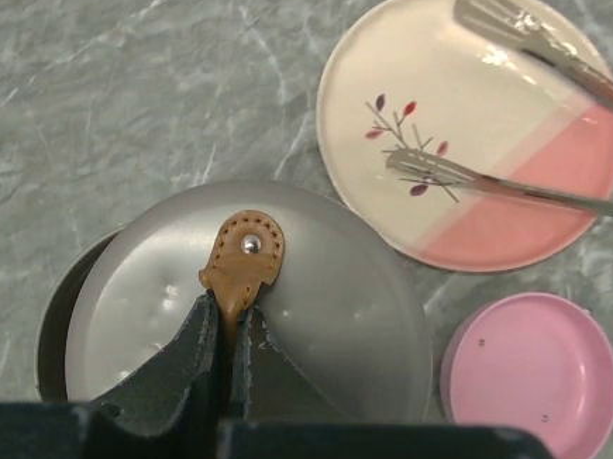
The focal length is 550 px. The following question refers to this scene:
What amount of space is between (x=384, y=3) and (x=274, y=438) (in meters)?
0.414

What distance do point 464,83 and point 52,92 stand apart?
0.294 meters

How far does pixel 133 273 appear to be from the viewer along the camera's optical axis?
15.6cm

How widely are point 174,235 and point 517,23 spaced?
1.147ft

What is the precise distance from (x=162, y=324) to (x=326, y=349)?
46 mm

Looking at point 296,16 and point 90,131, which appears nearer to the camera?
point 90,131

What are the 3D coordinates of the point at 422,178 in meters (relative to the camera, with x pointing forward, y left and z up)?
(0.384, -0.078, 0.035)

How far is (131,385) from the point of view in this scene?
0.084m

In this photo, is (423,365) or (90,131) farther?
(90,131)

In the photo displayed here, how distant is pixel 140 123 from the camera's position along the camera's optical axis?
0.386 meters

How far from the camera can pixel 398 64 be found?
401mm

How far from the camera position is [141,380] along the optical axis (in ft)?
0.284

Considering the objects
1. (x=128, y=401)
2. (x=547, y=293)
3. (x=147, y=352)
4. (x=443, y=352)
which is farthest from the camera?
(x=443, y=352)

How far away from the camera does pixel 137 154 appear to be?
381 millimetres

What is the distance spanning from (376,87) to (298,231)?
262 mm

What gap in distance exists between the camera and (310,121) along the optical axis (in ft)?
1.298

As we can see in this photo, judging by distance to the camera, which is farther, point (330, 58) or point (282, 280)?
point (330, 58)

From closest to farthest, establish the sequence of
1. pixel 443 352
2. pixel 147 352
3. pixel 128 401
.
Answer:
pixel 128 401 → pixel 147 352 → pixel 443 352

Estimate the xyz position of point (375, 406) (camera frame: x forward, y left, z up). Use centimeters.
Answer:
(15.3, -1.9, -4.9)

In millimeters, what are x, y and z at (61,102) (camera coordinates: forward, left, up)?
(385, 177, 92)

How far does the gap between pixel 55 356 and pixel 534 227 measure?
0.310 m

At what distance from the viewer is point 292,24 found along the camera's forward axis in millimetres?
411

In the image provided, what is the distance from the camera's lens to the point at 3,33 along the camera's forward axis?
1.289 ft
